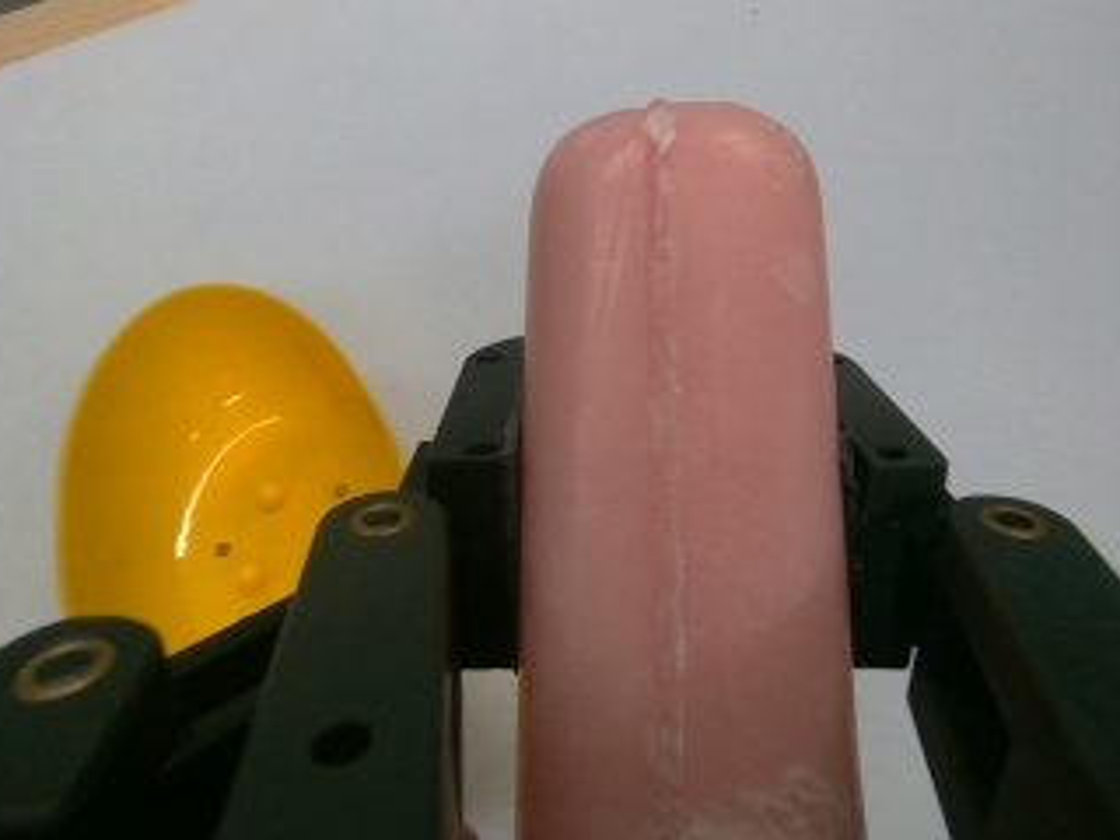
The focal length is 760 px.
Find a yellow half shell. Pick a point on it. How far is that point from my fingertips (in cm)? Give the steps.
Where the fingertips would meet: pixel (639, 387), depth ≈ 10.8 cm
Yellow half shell: pixel (211, 463), depth ≈ 19.2 cm
Forward = object depth - fingertip depth = 19.2 - 10.8 = 8.4 cm
Right of the fingertips ≈ -10.5 cm
Down from the fingertips ≈ 1.6 cm
Total distance = sqrt(forward^2 + right^2 + down^2) = sqrt(8.4^2 + (-10.5)^2 + 1.6^2) = 13.5 cm
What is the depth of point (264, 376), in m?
0.20
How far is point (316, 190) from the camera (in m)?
0.27
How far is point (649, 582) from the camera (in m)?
0.07
